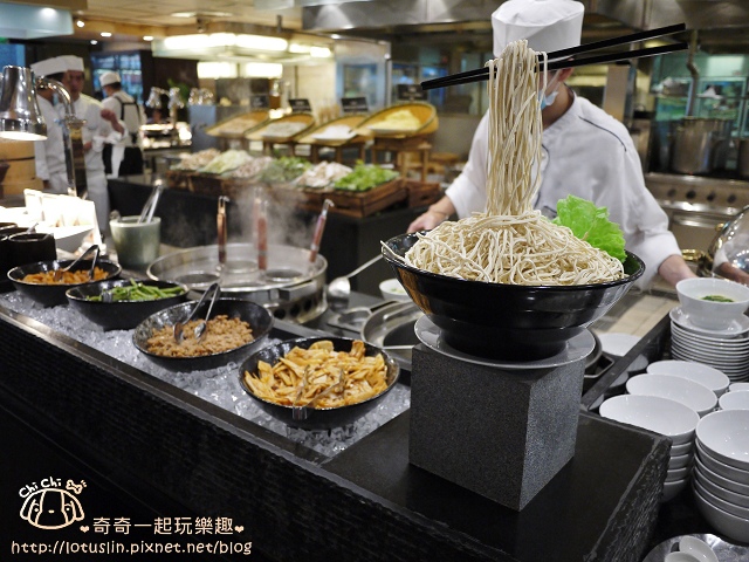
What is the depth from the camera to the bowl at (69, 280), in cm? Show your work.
Opposite edges: (11, 283), (121, 269)
True size parallel to the image plane: about 36.7 cm
Apparent size = sqrt((121 - 11)^2 + (283 - 269)^2) = 111 px
Focal length: about 610 px
Depth = focal length * true size / apparent size = 610 * 36.7 / 111 = 201.7 cm
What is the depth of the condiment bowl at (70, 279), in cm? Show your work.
Opposite edges: (12, 283), (121, 270)
True size parallel to the image plane: about 36.5 cm
Apparent size = sqrt((121 - 12)^2 + (283 - 270)^2) = 110 px
Depth = focal length * true size / apparent size = 610 * 36.5 / 110 = 202.4 cm
